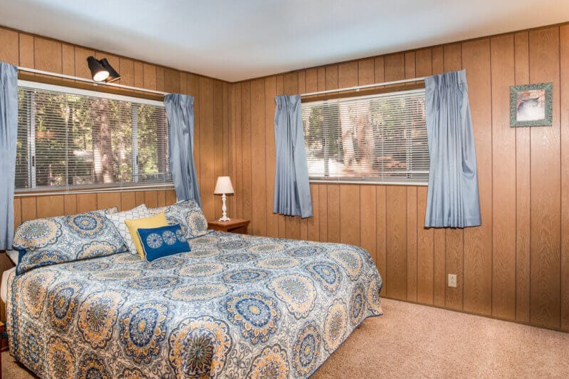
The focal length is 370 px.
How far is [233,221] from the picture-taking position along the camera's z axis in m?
4.48

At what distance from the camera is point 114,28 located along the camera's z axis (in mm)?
2963

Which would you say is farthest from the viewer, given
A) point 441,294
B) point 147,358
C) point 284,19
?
point 441,294

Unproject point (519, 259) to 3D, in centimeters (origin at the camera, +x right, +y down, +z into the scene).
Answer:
(202, 60, 315)

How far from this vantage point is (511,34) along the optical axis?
303 cm

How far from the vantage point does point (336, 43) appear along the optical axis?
11.1 ft

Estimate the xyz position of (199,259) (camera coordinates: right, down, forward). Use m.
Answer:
(-0.63, 0.52, 2.82)

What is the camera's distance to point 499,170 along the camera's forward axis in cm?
318

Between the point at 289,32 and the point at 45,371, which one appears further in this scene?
the point at 289,32

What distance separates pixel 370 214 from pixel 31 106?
10.7 ft

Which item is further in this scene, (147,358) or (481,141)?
(481,141)

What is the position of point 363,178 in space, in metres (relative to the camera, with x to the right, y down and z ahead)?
(0.86, -0.12, 3.93)

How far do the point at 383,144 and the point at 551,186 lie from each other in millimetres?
1481

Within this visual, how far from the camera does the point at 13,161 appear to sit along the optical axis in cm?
293

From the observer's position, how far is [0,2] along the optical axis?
2475 millimetres

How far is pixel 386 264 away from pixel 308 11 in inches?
101

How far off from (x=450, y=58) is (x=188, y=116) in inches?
111

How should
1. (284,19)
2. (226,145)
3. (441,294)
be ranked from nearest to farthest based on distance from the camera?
1. (284,19)
2. (441,294)
3. (226,145)

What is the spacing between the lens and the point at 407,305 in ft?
11.9

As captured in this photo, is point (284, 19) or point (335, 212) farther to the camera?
point (335, 212)

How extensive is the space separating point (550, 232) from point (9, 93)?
4457mm

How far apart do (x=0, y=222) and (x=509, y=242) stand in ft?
13.4

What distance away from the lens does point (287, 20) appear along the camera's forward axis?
281 centimetres
